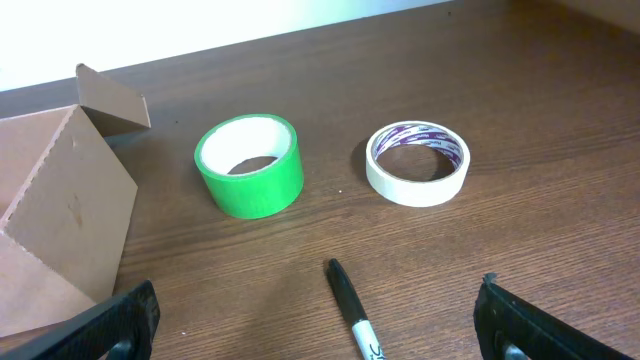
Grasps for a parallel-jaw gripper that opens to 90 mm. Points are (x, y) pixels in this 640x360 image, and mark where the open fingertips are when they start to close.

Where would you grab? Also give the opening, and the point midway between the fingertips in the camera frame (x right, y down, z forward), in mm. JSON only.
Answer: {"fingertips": [[269, 158], [305, 139]], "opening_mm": 41, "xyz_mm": [-28, -29, 315]}

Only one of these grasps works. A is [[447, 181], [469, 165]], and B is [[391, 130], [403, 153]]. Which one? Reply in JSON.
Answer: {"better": "B", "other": "finger_hits_object"}

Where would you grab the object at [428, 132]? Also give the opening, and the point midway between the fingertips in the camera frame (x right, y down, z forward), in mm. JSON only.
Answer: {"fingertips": [[355, 159], [387, 163]], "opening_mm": 31, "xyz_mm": [53, -17, 314]}

